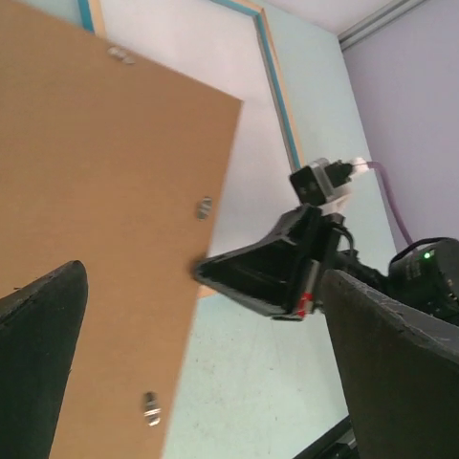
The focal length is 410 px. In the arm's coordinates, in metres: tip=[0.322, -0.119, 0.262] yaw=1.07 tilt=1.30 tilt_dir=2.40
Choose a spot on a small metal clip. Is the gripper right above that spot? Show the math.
Small metal clip: pixel (152, 406)
Spot straight below the gripper: (6, 330)
Gap right in the image ≈ 0.081 m
Gap up in the image ≈ -0.056 m
Image right, in the arm's axes = (cos(yaw), sin(yaw)) = (cos(1.07), sin(1.07)) = (0.480, 0.877)
Image up, in the arm's axes = (-sin(yaw), cos(yaw)) = (-0.877, 0.480)
Move = gap right × image right + gap up × image up = 0.081 × (0.480, 0.877) + (-0.056) × (-0.877, 0.480) = (0.088, 0.044) m
New position = tip + move = (0.322, -0.119) + (0.088, 0.044) = (0.410, -0.075) m
Length of the move = √(0.088² + 0.044²) = 0.098 m
Lined up (within 0.02 m)? 0.098 ≥ 0.02, so no
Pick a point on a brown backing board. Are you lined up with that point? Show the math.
Brown backing board: pixel (20, 155)
Spot straight below the gripper: (6, 330)
Gap right in the image ≈ -0.024 m (measured parallel to the ground, though from here the point appears right of the landing spot)
Gap up in the image ≈ 0.125 m
Image right, in the arm's axes = (cos(yaw), sin(yaw)) = (cos(1.07), sin(1.07)) = (0.480, 0.877)
Image up, in the arm's axes = (-sin(yaw), cos(yaw)) = (-0.877, 0.480)
Move = gap right × image right + gap up × image up = -0.024 × (0.480, 0.877) + 0.125 × (-0.877, 0.480) = (-0.121, 0.039) m
New position = tip + move = (0.322, -0.119) + (-0.121, 0.039) = (0.201, -0.080) m
Length of the move = √((-0.121)² + 0.039²) = 0.127 m
Lined up (within 0.02 m)? 0.127 ≥ 0.02, so no
